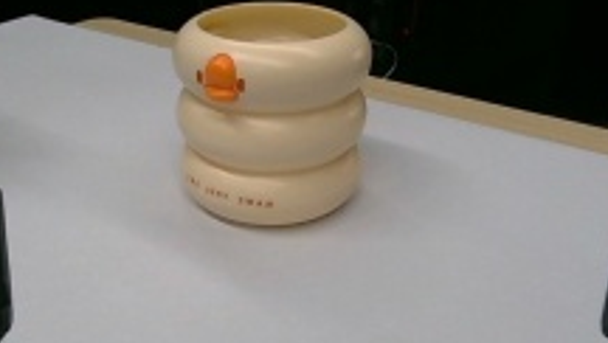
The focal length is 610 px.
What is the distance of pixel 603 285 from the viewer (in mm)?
294

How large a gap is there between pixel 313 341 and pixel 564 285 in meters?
0.122

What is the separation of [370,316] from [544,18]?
4.462ft

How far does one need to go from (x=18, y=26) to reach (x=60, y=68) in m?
0.160

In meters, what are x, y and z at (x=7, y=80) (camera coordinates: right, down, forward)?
(-0.254, -0.079, 0.500)

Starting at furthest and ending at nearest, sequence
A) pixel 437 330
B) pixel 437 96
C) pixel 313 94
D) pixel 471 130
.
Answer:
pixel 437 96, pixel 471 130, pixel 313 94, pixel 437 330

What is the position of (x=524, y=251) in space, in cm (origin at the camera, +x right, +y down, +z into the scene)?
(10.8, 3.9, 31.4)

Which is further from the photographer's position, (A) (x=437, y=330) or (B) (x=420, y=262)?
(B) (x=420, y=262)

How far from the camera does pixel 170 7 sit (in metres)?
1.426

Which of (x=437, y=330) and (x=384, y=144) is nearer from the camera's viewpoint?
(x=437, y=330)

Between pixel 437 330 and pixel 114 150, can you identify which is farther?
pixel 114 150

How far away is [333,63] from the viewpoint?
287mm

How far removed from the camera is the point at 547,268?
303 millimetres

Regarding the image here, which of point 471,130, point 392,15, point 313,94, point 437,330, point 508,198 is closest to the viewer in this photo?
point 437,330

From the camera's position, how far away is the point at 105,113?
1.461ft

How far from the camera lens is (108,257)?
0.970 ft

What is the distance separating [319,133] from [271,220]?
5.2 centimetres

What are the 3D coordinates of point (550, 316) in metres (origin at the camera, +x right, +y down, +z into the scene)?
(0.104, 0.062, 0.273)

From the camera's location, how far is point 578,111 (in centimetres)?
159.1

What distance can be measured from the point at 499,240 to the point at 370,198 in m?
0.073

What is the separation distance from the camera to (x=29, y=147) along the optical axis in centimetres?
39.4

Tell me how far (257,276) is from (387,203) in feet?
0.318

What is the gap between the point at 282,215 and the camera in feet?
1.024
